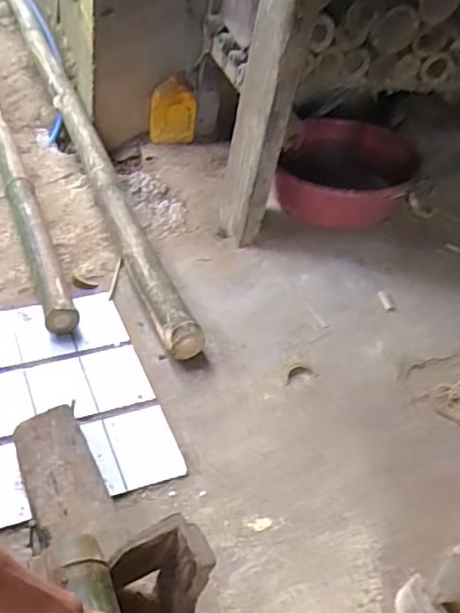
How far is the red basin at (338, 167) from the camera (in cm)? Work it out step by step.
Endpoints: (275, 171), (418, 171)
Real span ≈ 31.2 cm
Apparent span = 418 − 275 = 143 px
Focal length ≈ 590 px
Depth = focal length × real span / apparent span = 590 × 31.2 / 143 = 128.7 cm
